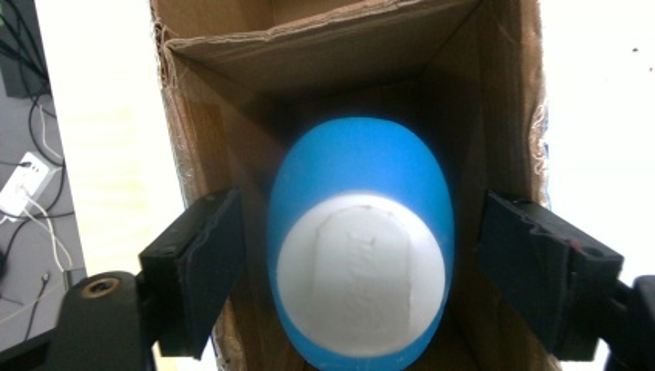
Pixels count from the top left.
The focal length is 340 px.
farthest of the point at [609, 156] and the point at [82, 214]: the point at [82, 214]
viewer distance to the point at [105, 71]: 29 cm
the point at [87, 201] distance from viewpoint: 30 cm
distance camera to the point at [303, 42]: 10 cm
